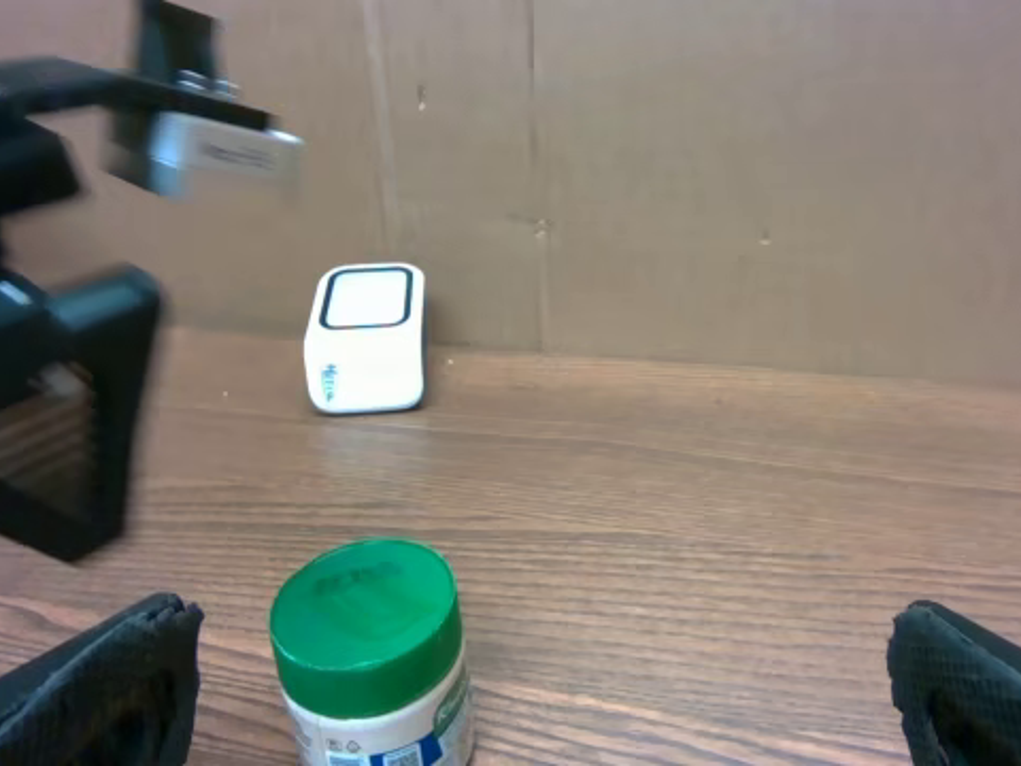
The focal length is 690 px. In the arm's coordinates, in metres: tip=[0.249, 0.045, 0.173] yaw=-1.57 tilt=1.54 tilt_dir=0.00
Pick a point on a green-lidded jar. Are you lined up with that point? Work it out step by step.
Green-lidded jar: at (366, 628)
Going straight down, the gripper lands: below the image
Offset right in the image ≈ -0.068 m
Offset up in the image ≈ 0.102 m
Image right, in the arm's axes = (cos(yaw), sin(yaw)) = (cos(-1.57), sin(-1.57)) = (0.001, -1.000)
Image up, in the arm's axes = (-sin(yaw), cos(yaw)) = (1.000, 0.001)
Move = offset right · image right + offset up · image up = -0.068 · (0.001, -1.000) + 0.102 · (1.000, 0.001) = (0.102, 0.068) m
Goal = tip + move = (0.249, 0.045) + (0.102, 0.068) = (0.351, 0.113) m
Length of the move = √(0.102² + 0.068²) = 0.123 m
Lined up (within 0.02 m)? 0.123 ≥ 0.02, so no
